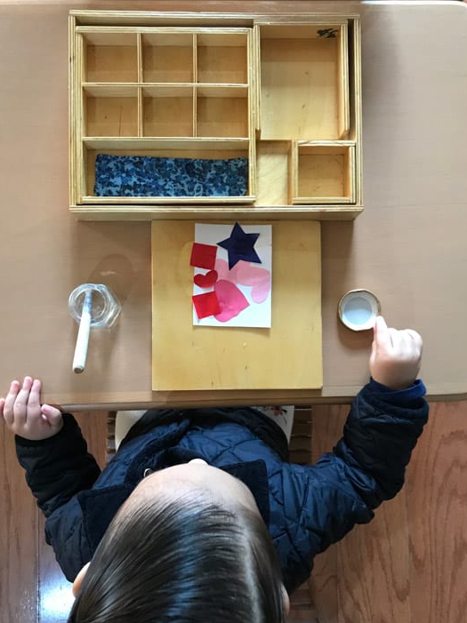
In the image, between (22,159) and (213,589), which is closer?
(213,589)

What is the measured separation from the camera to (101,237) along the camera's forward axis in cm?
78

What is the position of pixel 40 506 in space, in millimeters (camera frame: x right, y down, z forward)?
(-294, 296, 844)

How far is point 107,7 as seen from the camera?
80 centimetres

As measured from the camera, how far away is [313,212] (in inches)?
29.5

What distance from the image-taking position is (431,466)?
1281 mm

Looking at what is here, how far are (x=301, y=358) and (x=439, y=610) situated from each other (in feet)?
2.88

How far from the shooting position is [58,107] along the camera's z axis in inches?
31.0

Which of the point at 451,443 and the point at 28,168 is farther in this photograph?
the point at 451,443

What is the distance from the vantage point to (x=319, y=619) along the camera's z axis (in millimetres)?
1168

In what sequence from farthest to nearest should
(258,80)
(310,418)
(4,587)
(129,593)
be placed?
1. (4,587)
2. (310,418)
3. (258,80)
4. (129,593)

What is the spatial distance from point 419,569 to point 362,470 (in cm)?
65

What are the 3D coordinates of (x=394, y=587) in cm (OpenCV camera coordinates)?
(37, 63, 126)

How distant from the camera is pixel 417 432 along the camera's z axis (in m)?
0.77

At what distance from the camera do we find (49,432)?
798mm

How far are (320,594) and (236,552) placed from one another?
2.78 feet

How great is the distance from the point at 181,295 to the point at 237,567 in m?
0.37

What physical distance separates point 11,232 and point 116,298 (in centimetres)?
17

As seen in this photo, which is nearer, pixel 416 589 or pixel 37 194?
pixel 37 194

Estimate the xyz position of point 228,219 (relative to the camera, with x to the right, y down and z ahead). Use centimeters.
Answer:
(-1, -13, 78)

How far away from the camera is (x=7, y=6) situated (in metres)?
0.79

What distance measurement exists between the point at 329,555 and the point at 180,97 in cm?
101

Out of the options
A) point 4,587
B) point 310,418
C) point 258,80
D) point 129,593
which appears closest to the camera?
point 129,593
